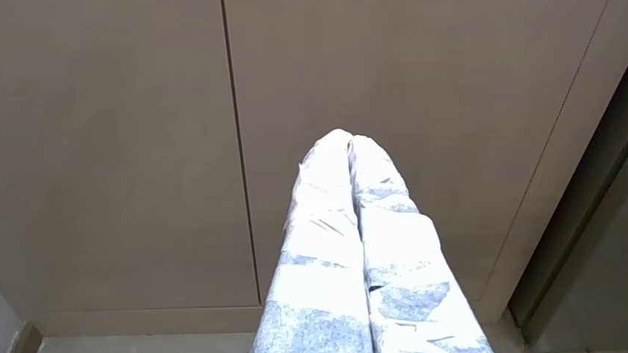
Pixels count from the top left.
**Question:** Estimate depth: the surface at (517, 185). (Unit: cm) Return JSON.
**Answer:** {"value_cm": 81.4}

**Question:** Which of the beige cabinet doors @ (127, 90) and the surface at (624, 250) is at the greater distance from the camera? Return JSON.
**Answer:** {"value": "surface at (624, 250)"}

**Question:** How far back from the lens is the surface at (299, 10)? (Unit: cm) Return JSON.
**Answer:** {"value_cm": 58.0}

